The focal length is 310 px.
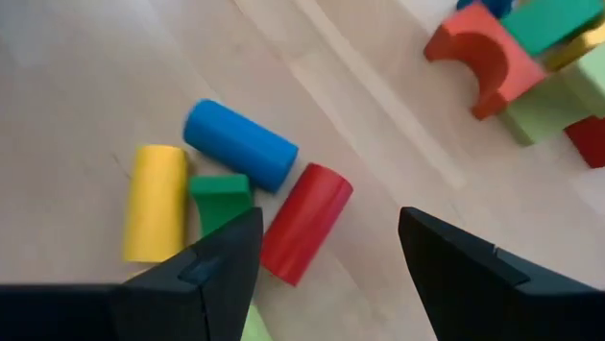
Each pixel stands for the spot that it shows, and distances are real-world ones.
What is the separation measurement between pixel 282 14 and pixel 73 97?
15.0 centimetres

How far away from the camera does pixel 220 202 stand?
166mm

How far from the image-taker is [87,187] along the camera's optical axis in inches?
7.51

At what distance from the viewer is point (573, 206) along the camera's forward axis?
0.612 feet

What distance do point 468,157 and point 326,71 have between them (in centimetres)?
10.5

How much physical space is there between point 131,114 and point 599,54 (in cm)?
25.6

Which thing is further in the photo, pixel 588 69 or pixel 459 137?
pixel 459 137

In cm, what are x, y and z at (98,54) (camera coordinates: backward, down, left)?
(-20.9, -7.9, 13.9)

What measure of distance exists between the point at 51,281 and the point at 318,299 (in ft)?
0.510

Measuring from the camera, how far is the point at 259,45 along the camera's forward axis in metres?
0.210

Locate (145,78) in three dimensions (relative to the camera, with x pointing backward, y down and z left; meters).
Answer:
(-0.205, -0.061, 0.104)

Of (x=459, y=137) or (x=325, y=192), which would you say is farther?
(x=459, y=137)

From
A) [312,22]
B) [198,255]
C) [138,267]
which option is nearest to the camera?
[198,255]

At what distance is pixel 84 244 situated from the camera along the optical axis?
0.184 meters

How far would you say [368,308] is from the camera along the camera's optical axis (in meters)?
0.176

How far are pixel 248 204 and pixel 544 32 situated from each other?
0.196 m

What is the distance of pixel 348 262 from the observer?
18.1 centimetres

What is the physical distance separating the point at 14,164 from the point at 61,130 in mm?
35

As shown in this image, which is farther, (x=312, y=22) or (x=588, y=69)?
(x=312, y=22)

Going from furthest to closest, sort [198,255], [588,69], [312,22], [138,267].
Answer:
1. [312,22]
2. [138,267]
3. [588,69]
4. [198,255]

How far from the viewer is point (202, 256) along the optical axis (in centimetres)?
6.9

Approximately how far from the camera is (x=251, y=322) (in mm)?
153

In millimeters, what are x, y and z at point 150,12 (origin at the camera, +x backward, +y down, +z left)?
(-216, -111, 107)
